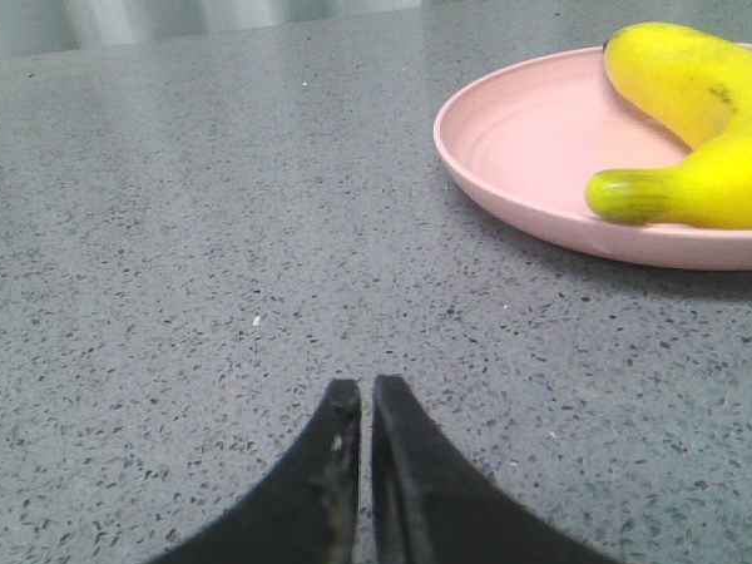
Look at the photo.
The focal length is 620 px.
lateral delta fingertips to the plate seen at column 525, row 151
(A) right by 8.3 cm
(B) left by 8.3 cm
A
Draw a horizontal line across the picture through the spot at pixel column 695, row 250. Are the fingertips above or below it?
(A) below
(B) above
A
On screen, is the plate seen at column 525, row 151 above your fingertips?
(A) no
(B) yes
B
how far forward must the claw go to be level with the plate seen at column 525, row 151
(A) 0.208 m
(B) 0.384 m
A
